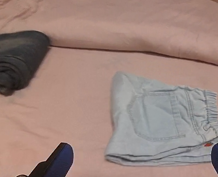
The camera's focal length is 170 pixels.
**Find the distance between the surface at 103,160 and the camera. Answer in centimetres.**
29.1 centimetres

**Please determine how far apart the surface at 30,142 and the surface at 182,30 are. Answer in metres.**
0.520 metres

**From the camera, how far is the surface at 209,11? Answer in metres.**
0.727 metres

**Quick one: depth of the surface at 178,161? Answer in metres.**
0.279 metres

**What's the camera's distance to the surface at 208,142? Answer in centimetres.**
29.0 centimetres

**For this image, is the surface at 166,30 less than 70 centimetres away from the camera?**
Yes

